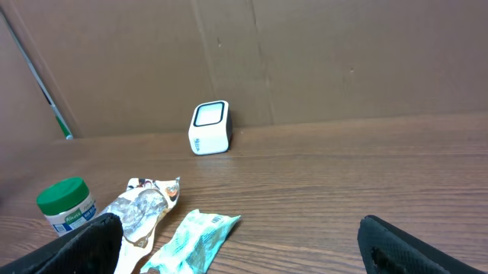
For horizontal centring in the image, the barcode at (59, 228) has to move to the right.
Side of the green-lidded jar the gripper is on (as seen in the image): right
